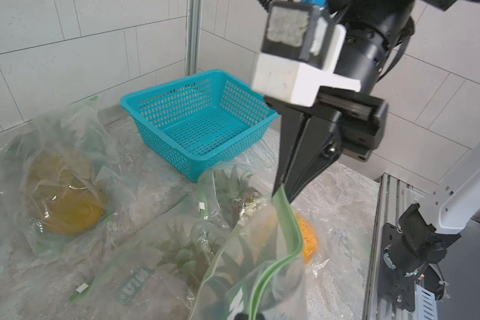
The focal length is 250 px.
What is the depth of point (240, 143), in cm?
61.4
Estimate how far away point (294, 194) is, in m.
0.22
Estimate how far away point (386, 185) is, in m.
0.74
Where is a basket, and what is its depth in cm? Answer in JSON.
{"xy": [201, 116], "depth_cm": 75.6}
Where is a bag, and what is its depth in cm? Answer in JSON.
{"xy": [59, 178], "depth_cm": 36.2}
